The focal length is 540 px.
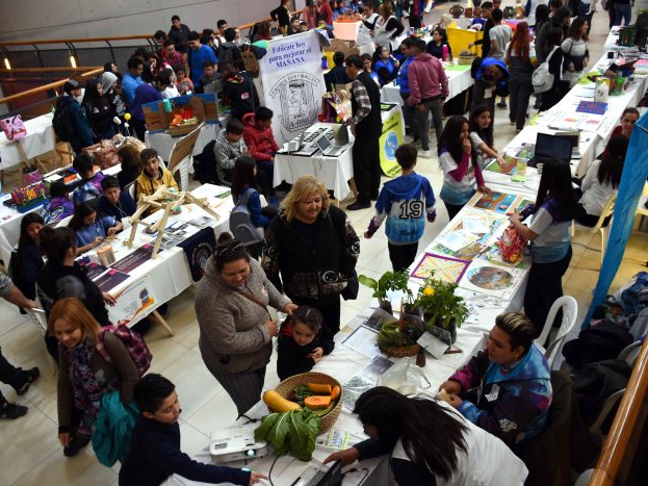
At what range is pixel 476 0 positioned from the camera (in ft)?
38.7

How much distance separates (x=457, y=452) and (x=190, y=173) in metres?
6.28

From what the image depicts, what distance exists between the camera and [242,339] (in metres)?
2.70

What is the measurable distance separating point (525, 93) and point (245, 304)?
5.96m

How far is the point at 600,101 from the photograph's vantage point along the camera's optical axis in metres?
6.14

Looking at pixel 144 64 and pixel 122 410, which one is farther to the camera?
pixel 144 64

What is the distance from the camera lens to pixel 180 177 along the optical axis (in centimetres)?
561

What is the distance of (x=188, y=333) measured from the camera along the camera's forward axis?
175 inches

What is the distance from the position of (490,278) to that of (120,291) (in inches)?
99.3

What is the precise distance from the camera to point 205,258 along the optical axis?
447 cm

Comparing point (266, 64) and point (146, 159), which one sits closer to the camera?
point (146, 159)

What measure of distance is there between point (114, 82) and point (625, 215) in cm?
625

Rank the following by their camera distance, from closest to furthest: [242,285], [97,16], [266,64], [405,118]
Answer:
[242,285] < [266,64] < [405,118] < [97,16]

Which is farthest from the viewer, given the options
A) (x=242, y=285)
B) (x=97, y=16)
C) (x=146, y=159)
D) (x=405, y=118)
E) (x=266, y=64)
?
(x=97, y=16)

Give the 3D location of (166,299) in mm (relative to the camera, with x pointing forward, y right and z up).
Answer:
(4203, -1241, -444)

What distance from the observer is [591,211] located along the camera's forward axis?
4462 millimetres

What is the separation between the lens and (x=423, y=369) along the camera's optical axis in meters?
2.78

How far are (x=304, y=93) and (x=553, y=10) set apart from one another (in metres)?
4.64

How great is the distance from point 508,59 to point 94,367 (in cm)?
658

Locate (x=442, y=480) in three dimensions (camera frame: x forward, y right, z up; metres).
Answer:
(1.88, 0.41, -0.83)

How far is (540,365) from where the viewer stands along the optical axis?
2.29 m

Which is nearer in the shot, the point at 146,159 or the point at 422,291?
the point at 422,291

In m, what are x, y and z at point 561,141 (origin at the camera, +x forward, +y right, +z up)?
(4.73, 2.07, 0.89)
